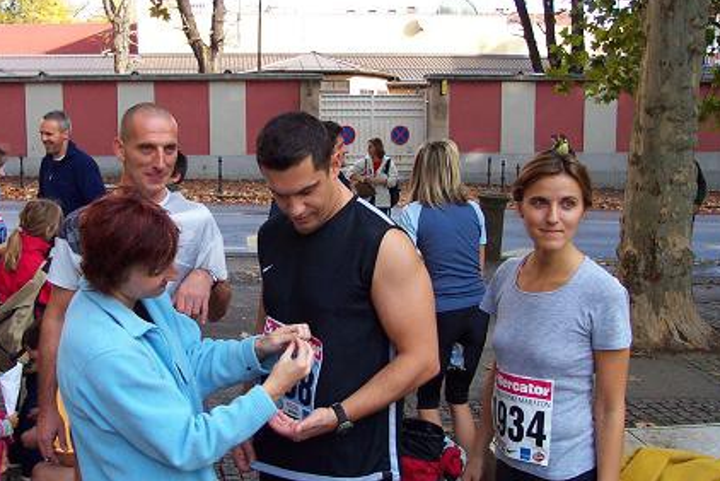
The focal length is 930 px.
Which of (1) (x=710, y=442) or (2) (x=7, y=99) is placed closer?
(1) (x=710, y=442)

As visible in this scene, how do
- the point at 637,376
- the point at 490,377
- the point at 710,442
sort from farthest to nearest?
1. the point at 637,376
2. the point at 710,442
3. the point at 490,377

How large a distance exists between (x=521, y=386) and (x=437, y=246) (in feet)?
7.74

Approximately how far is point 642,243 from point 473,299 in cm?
365

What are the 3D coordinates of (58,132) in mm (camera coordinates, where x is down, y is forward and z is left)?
(-698, 5873, 1938)

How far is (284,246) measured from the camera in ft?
9.11

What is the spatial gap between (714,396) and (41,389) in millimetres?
5277

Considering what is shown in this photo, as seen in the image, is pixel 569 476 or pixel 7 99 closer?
pixel 569 476

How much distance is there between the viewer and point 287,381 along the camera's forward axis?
2363 millimetres

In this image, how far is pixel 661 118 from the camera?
26.7 feet

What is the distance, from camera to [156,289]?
235 centimetres

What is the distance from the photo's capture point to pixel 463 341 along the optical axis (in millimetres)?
5273

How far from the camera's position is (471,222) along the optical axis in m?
5.38

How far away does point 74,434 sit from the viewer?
241cm

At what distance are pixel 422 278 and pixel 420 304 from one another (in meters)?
0.08

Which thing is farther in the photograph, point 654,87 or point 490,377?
point 654,87

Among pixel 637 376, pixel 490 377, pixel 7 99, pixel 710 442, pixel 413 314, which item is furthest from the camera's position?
pixel 7 99

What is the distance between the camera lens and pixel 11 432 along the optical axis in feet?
13.5

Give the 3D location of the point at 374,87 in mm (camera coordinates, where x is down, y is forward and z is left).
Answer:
(-6736, 41009, -626)

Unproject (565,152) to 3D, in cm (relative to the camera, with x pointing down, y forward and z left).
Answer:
(-28, 304, -66)

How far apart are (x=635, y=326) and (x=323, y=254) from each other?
631 cm

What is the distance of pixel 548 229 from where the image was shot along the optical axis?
2.87m

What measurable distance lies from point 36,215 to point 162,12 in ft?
21.9
